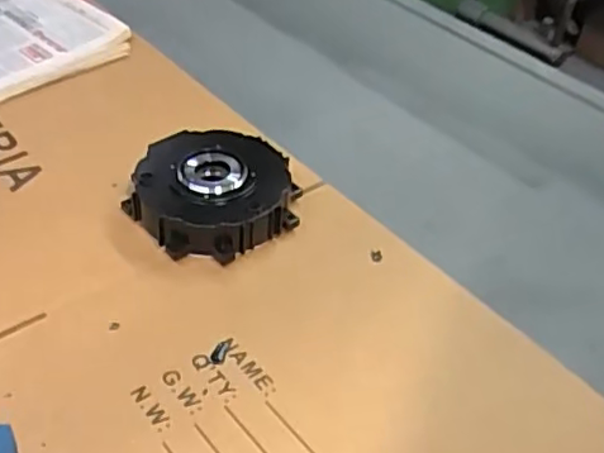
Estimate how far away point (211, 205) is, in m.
0.763
